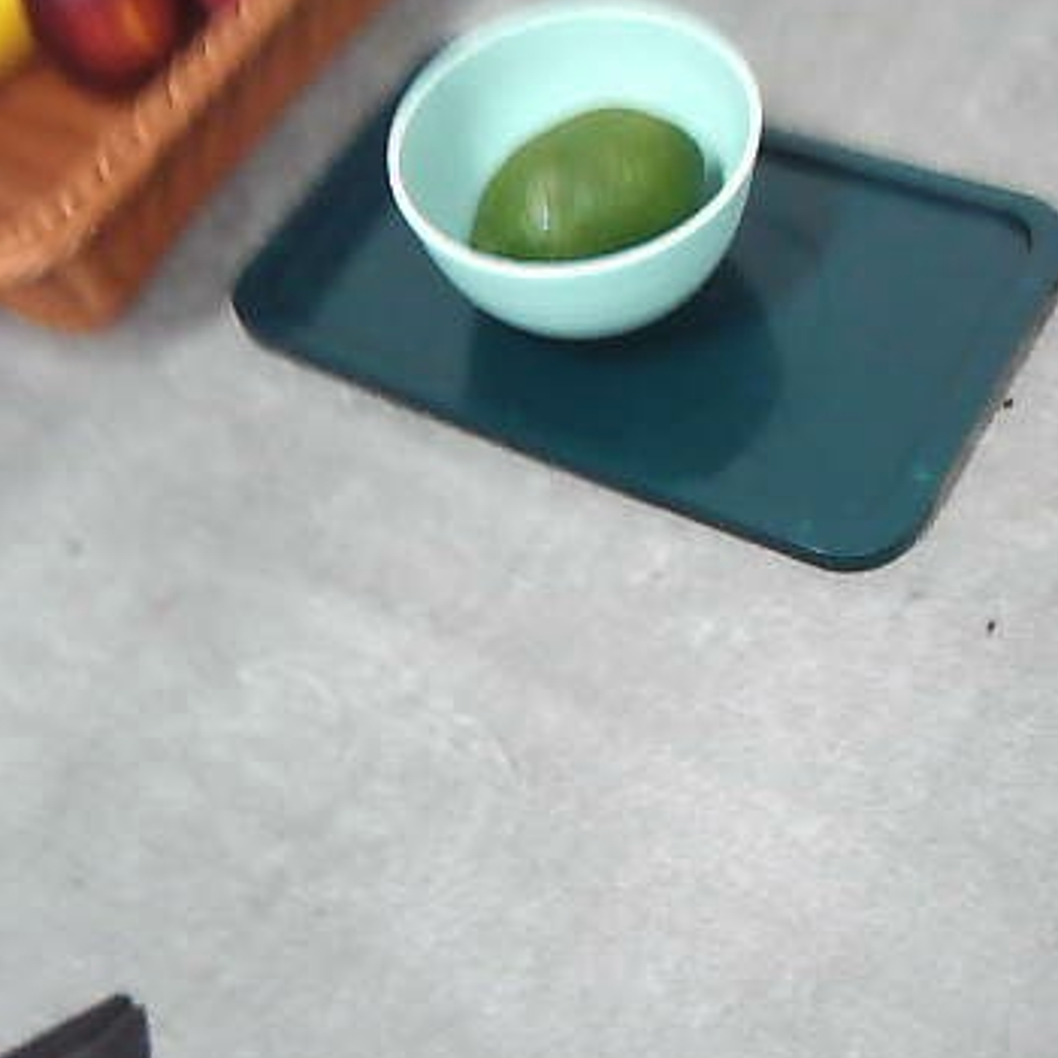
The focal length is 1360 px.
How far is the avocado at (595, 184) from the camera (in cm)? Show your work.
Actual span ~ 7.7 cm
Edges: (473, 225), (700, 149)
Apparent span = sqrt((700 - 473)**2 + (225 - 149)**2) = 239 px
Depth = focal length * actual span / apparent span = 1360 * 7.7 / 239 = 43.8 cm
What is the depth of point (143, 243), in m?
0.489
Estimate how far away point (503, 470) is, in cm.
45.1
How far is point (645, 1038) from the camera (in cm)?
35.7
